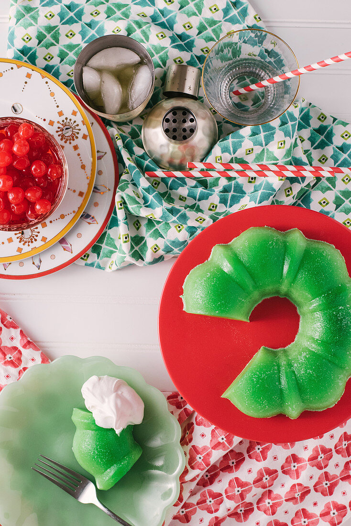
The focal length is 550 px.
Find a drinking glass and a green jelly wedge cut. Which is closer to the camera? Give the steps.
Drinking glass: pixel (246, 71), depth ≈ 57.3 cm
Green jelly wedge cut: pixel (104, 450), depth ≈ 50.7 cm
Depths: 50.7 < 57.3
Closer: green jelly wedge cut
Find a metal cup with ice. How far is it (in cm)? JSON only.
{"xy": [115, 77], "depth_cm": 54.7}
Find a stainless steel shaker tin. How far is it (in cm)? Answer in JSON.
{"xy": [96, 49], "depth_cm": 54.6}
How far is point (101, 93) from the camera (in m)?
0.55
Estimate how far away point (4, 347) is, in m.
0.57
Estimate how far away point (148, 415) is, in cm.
54.4
